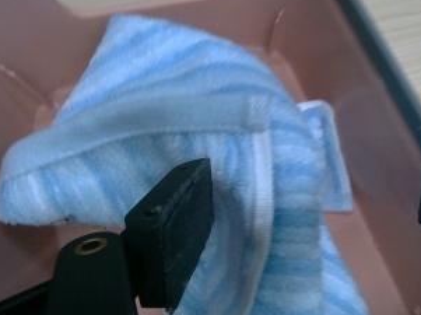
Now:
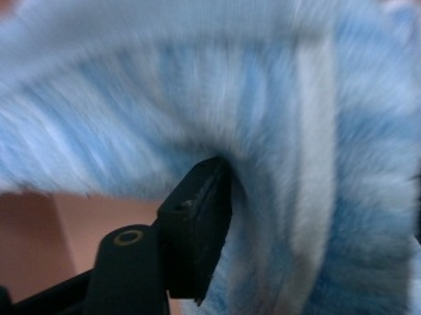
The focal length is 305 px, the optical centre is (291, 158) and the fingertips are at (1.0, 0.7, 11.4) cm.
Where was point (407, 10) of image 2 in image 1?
[318, 108]
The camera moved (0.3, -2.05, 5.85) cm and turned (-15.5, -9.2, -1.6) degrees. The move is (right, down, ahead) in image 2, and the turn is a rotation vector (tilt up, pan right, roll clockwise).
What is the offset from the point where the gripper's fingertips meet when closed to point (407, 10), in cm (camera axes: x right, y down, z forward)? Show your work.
In image 1: (318, 108)
Lens distortion: small
With the camera's turn undone = (318, 108) rotated by (15.5, 9.2, 1.6) degrees = (376, 15)
Parallax in x = 376 - 407 = -31 px
Pixels from centre = 376 - 291 = 85 px
Depth = (focal length × move right - pixels from centre × move ahead) / parallax = (305 × 0.3 - 85 × 5.85) / (-31) = (91.5 - 497.25) / (-31) = -405.75 / (-31) = 13.1 cm
Right of the camera = (x - centre x) × depth / focal length = (407 - 291) × 13.1 / 305 = 5.0 cm
Down from the camera = (y - centre y) × depth / focal length = (10 - 158) × 13.1 / 305 = -6.4 cm
Offset = (right, down, depth) - fingertips = (5.0, -6.4, 13.1) - (1.0, 0.7, 11.4) = (4.0, -7.1, 1.7) cm
Is that point where the fingertips would close? no
